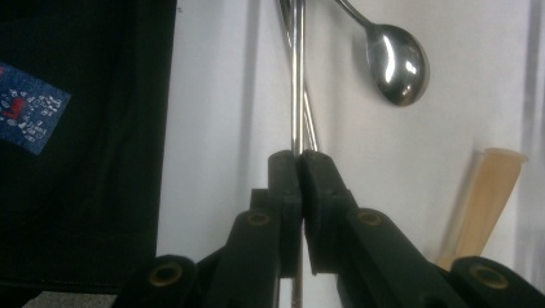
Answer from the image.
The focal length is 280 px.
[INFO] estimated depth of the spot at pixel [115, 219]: 26.1 centimetres
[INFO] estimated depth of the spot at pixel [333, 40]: 16.9 centimetres
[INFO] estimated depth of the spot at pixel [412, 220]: 17.1 centimetres
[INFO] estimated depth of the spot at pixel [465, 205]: 17.3 centimetres
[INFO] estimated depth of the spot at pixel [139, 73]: 21.6 centimetres
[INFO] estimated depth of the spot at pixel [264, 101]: 16.6 centimetres
